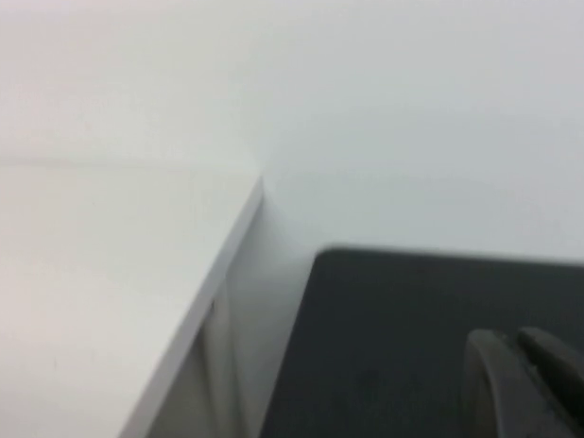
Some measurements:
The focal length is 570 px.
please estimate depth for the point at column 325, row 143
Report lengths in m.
0.634 meters.

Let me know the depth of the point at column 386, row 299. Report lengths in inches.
24.0 inches.

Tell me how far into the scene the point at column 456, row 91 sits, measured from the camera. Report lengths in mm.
595 millimeters.

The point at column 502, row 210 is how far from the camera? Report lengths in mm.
643 millimeters.

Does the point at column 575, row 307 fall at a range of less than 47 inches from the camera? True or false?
True.

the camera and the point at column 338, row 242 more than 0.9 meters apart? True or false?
False.

